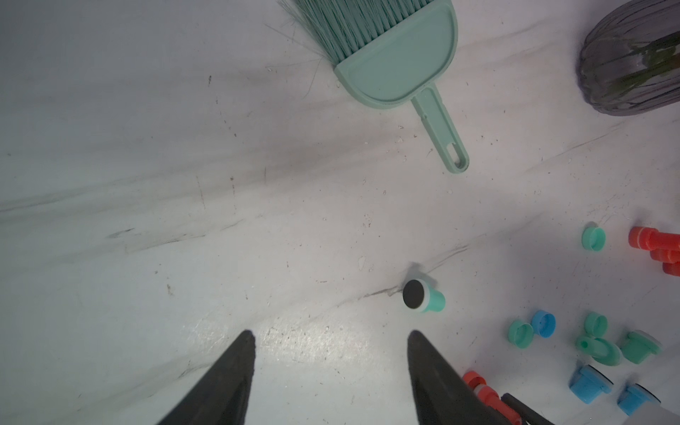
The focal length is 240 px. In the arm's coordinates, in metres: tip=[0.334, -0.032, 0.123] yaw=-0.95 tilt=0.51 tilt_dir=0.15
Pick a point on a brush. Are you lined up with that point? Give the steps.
Brush: at (386, 41)
Going straight down, the gripper lands at: (303, 272)
Error right in the picture ~ 0.065 m
Error up in the picture ~ 0.176 m
Picture right, in the arm's axes = (cos(yaw), sin(yaw)) = (cos(-0.95), sin(-0.95)) = (0.582, -0.813)
Picture up, in the arm's axes = (-sin(yaw), cos(yaw)) = (0.813, 0.582)
Move = error right * picture right + error up * picture up = 0.065 * (0.582, -0.813) + 0.176 * (0.813, 0.582) = (0.181, 0.050) m
Target = tip + move = (0.334, -0.032) + (0.181, 0.050) = (0.515, 0.018) m
Distance to move = sqrt(0.181**2 + 0.050**2) = 0.188 m
Lined up (within 0.02 m)? 0.188 >= 0.02, so no
